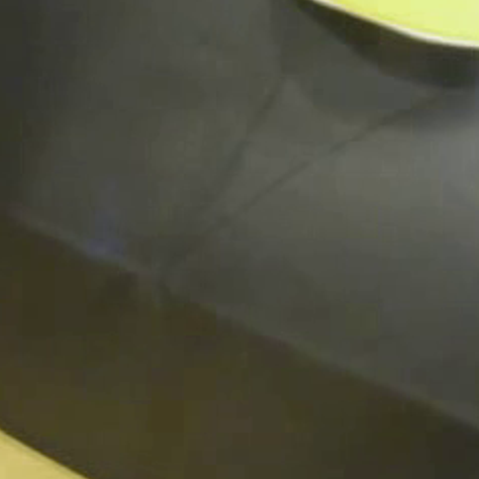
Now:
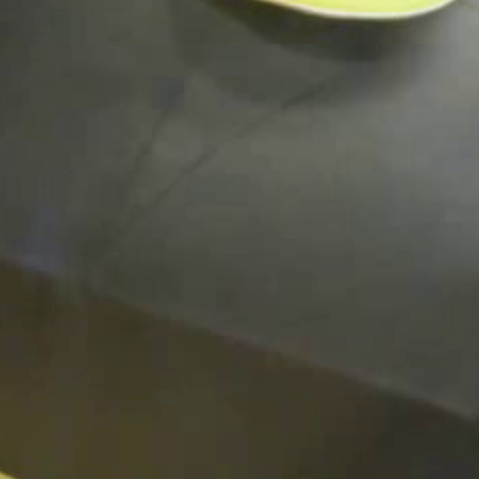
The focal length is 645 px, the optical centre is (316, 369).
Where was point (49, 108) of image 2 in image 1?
[142, 106]
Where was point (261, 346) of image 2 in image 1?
[331, 362]
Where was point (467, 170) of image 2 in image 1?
out of view
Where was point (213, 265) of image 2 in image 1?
[292, 279]
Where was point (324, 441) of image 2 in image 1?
[382, 461]
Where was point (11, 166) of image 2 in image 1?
[98, 161]
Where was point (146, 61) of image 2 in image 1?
[243, 69]
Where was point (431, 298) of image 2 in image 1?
out of view
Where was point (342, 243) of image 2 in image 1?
[421, 268]
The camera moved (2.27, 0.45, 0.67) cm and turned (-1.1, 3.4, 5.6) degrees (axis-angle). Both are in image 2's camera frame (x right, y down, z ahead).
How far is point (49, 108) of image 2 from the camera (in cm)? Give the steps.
Match in image 1: (142, 106)
Lens distortion: too large to triangulate
Depth by eye ≈ 44.2 cm
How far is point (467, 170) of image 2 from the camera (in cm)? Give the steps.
Match in image 1: out of view, so can't triangulate
Depth by eye ≈ 48.2 cm
